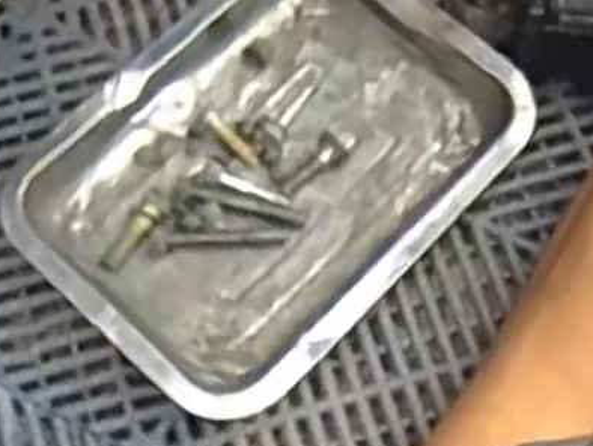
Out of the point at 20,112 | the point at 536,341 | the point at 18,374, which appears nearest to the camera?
the point at 536,341

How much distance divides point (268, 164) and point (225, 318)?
92 mm

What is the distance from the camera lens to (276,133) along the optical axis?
0.612 metres

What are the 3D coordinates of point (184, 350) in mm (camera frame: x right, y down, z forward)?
(-58, 66, 569)

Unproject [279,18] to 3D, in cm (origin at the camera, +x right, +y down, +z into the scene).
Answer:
(-1.0, -12.0, 65.1)

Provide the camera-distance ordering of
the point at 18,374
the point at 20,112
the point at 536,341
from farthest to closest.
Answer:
the point at 20,112 > the point at 18,374 > the point at 536,341

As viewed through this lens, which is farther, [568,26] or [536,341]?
[568,26]

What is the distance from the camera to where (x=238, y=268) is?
58.5 centimetres

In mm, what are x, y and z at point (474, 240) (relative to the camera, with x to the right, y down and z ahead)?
(97, 10, 600)

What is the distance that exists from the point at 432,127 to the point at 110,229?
188 millimetres

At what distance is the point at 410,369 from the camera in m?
0.568

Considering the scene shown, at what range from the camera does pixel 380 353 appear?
1.880 feet

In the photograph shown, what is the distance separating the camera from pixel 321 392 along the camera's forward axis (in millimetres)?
560

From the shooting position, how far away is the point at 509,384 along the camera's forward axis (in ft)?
1.671

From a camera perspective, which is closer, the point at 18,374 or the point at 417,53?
the point at 18,374

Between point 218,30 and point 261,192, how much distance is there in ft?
0.344

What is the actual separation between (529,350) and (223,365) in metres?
0.154

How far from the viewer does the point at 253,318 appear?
1.883ft

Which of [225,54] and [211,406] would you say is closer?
[211,406]

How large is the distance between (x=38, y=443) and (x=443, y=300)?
0.735ft

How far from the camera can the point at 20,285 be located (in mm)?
588

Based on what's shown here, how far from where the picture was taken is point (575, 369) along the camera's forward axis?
19.09 inches

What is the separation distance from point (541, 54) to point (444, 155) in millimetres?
82
